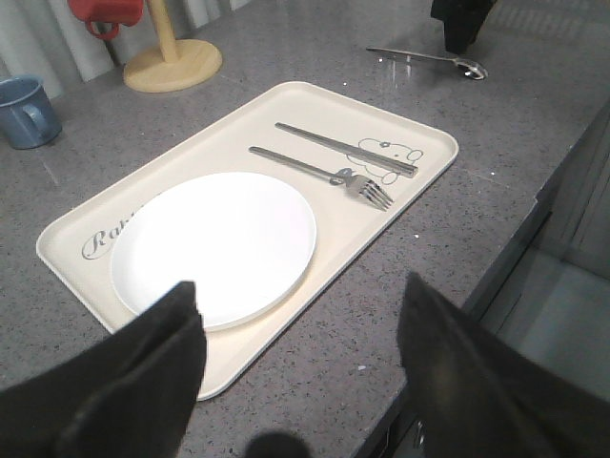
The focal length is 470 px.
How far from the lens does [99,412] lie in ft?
0.217

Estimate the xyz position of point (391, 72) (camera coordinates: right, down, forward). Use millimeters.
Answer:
(118, -187, 645)

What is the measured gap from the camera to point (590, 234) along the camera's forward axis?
124.4cm

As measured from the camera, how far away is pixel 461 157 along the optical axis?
49.6cm

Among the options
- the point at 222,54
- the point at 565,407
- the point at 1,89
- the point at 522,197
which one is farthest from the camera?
the point at 222,54

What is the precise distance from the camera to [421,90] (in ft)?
1.980

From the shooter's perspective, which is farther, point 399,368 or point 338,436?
point 399,368

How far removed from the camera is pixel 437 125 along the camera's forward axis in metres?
0.543

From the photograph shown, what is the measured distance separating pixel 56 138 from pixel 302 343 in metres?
0.457

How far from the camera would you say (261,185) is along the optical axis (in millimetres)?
475

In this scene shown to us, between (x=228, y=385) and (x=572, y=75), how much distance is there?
54.5 centimetres

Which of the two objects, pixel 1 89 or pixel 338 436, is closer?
pixel 338 436

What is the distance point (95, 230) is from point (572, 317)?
1239 mm

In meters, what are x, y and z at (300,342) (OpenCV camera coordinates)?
(-0.004, 0.103, 0.360)

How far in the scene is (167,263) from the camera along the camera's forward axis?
1.402 ft

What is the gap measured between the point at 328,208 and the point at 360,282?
0.315 feet

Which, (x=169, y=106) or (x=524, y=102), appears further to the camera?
(x=169, y=106)

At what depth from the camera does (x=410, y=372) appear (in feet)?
0.362

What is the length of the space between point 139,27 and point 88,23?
6.69 inches

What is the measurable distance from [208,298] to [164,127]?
0.300m

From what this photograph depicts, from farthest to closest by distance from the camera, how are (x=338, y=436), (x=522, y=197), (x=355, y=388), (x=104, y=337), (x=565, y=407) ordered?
(x=522, y=197) > (x=104, y=337) > (x=355, y=388) > (x=338, y=436) > (x=565, y=407)

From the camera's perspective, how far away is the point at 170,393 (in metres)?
0.090

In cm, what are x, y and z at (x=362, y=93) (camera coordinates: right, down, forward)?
(7.5, -15.1, 61.5)
